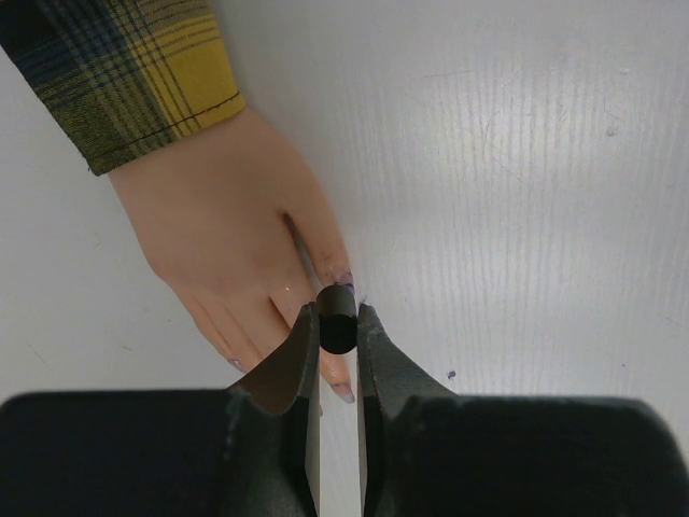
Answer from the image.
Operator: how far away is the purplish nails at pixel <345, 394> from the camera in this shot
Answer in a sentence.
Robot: I'd say 0.228m.
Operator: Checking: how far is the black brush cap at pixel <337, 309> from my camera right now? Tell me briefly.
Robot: Depth: 0.144m.
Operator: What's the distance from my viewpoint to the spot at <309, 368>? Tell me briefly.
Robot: Approximately 0.092m.
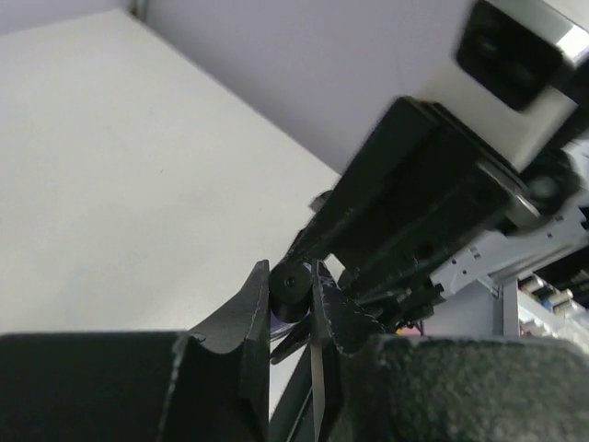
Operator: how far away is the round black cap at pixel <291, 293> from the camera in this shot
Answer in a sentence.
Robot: I'd say 0.123m.
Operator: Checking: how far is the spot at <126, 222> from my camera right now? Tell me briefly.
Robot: Depth: 0.510m.
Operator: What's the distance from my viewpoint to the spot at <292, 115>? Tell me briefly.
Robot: Approximately 0.811m.
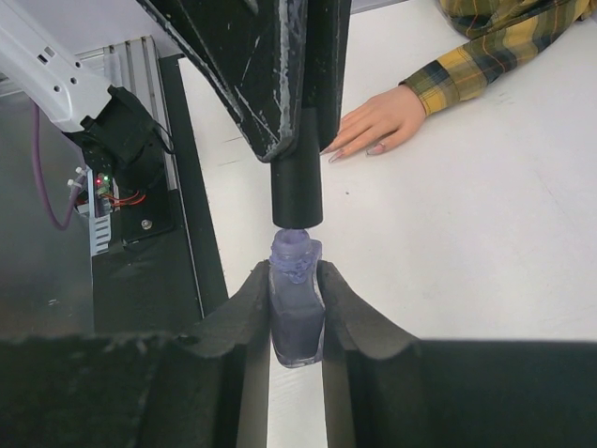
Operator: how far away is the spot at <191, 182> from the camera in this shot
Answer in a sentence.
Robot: I'd say 0.530m.
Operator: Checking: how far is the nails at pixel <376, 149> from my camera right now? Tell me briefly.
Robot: Depth: 0.514m.
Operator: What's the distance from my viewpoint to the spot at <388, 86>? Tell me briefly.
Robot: Approximately 0.584m.
